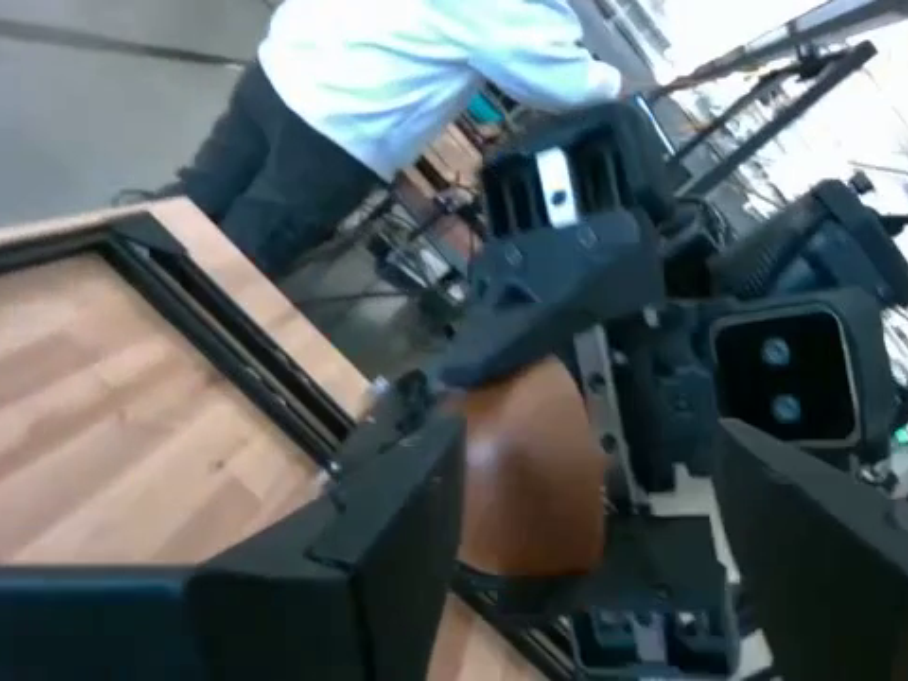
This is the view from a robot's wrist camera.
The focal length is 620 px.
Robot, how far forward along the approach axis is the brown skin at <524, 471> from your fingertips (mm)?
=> Approx. 20 millimetres
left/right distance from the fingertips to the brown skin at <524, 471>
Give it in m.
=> Left by 0.012 metres
